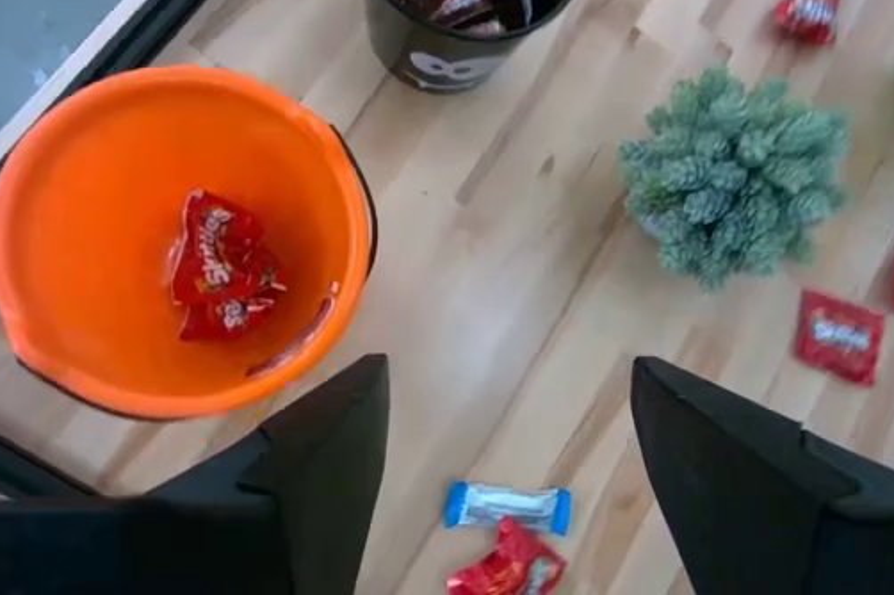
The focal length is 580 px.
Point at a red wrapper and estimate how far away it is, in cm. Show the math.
Pixel: (841, 326)
Endpoints: (831, 372), (844, 302)
Span in pixels = √((844 - 831)² + (372 - 302)²) = 71 px
Actual span ≈ 6.3 cm
Depth = focal length × actual span / span in pixels = 580 × 6.3 / 71 = 51.5 cm
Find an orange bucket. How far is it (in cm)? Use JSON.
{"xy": [168, 130], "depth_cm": 30.5}
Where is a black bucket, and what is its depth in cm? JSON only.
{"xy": [442, 59], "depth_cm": 37.3}
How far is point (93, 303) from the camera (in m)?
0.296
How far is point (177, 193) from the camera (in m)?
0.361
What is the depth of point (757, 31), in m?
0.518
